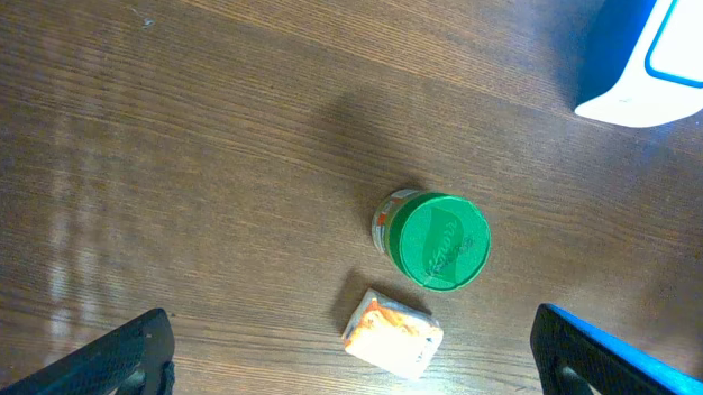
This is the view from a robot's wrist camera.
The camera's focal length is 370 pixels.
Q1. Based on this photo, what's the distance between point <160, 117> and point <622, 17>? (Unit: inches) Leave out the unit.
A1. 15.3

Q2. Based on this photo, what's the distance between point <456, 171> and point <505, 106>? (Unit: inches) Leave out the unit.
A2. 3.0

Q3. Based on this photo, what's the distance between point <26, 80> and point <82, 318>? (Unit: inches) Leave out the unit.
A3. 7.3

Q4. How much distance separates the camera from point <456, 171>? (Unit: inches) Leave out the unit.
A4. 13.0

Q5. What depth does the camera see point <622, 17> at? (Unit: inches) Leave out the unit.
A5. 11.9

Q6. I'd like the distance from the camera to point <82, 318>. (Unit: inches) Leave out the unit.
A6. 11.3

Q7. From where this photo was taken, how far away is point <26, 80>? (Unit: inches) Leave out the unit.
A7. 10.6

